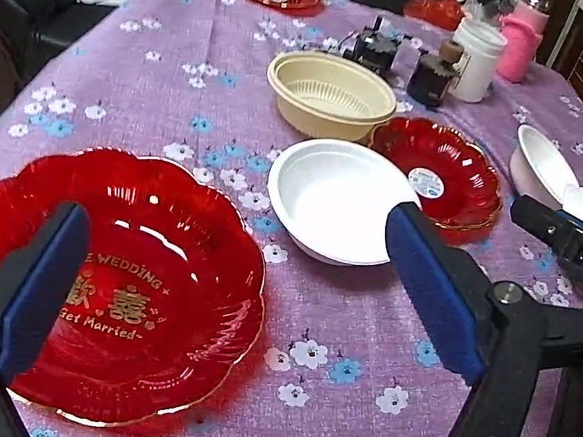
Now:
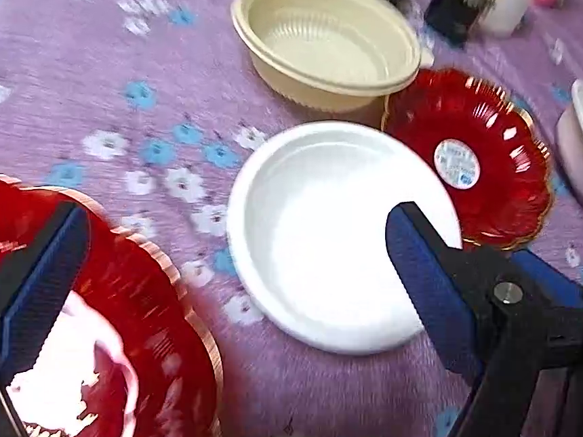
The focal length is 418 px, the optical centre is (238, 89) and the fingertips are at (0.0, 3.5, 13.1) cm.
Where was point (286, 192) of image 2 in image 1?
[303, 181]
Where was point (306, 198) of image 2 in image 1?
[318, 186]
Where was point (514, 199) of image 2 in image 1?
[471, 206]
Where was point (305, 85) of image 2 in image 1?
[316, 117]
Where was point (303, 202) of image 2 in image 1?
[317, 188]
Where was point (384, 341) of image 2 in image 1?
[369, 259]
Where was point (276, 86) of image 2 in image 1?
[296, 123]
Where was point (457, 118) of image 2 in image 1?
[427, 153]
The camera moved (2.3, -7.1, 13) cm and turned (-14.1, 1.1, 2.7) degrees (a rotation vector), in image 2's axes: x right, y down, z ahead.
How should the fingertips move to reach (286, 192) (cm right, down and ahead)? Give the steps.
Match in image 1: (303, 181)
Lens distortion: small
With the camera's turn undone = (303, 181) rotated by (14.1, -1.1, -2.7) degrees = (295, 74)
Parallax in y = 74 − 192 = -118 px
Pixels from centre = 74 − 89 = -15 px
Depth = (focal length × move down − pixels from centre × move ahead) ÷ parallax = (418 × (-7.1) − (-15) × 13) ÷ (-118) = (-2967.8 − (-195)) ÷ (-118) = -2772.8 ÷ (-118) = 23.5 cm
Right of the camera ≈ 2.8 cm
Down from the camera ≈ 6.0 cm
Offset = (right, down, depth) − fingertips = (2.8, 6.0, 23.5) − (0.0, 3.5, 13.1) = (2.8, 2.5, 10.4) cm
Between the fingers? no
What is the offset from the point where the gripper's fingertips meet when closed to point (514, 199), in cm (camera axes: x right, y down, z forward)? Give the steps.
Match in image 1: (471, 206)
Lens distortion: large, but it has little effect on this depth
With the camera's turn undone = (471, 206) rotated by (14.1, -1.1, -2.7) degrees = (456, 89)
Parallax in y = 89 − 199 = -110 px
Pixels from centre = 89 − 89 = 0 px
Depth = (focal length × move down − pixels from centre × move ahead) ÷ parallax = (418 × (-7.1) − 0 × 13) ÷ (-110) = (-2967.8 − 0) ÷ (-110) = -2967.8 ÷ (-110) = 27.0 cm
Right of the camera ≈ 21.9 cm
Down from the camera ≈ 8.8 cm
Offset = (right, down, depth) − fingertips = (21.9, 8.8, 27.0) − (0.0, 3.5, 13.1) = (21.9, 5.3, 13.9) cm
Between the fingers? no
